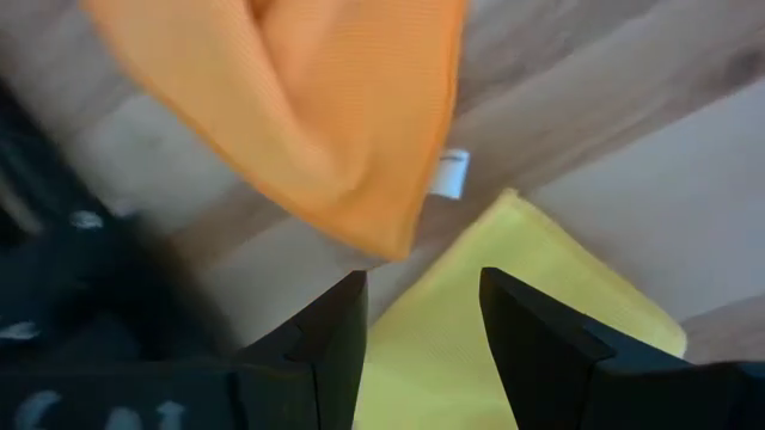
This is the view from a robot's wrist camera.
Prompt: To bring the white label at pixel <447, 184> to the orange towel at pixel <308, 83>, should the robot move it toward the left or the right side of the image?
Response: left

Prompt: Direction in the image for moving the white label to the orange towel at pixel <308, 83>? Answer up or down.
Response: up

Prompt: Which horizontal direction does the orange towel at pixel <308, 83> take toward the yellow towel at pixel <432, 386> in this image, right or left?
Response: right

